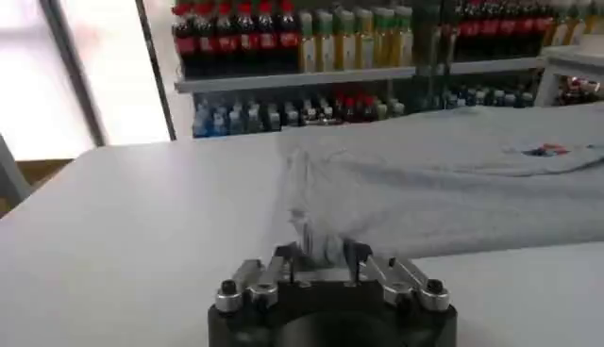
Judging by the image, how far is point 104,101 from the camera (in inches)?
68.86

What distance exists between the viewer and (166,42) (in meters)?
1.26

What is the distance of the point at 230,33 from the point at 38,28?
1.22m

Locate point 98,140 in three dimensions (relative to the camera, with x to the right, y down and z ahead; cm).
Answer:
(-120.2, -22.0, 181.8)

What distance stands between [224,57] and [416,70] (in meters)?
0.71

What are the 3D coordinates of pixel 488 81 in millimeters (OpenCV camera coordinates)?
(752, -389, 1253)

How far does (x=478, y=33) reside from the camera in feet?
3.61

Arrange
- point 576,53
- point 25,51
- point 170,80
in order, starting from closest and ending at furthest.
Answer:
point 576,53 < point 170,80 < point 25,51

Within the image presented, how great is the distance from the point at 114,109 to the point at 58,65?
0.32 m

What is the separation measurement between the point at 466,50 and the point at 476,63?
0.06 meters

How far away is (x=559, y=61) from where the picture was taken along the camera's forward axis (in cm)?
105.3

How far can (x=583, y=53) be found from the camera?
0.95m

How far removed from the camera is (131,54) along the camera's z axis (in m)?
1.65

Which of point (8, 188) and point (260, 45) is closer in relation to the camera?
point (8, 188)

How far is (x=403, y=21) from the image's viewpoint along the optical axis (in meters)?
1.11

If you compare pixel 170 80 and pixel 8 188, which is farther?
pixel 170 80

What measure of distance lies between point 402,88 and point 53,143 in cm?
199.3

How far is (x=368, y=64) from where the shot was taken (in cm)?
115.3

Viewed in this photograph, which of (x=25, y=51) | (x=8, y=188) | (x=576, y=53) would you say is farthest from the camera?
(x=25, y=51)

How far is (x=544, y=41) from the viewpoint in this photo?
111.0 centimetres

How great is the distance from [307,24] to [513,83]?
2.915 feet

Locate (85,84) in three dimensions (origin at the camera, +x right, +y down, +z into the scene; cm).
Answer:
(-117.0, -50.1, 166.0)

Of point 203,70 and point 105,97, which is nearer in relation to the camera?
point 203,70
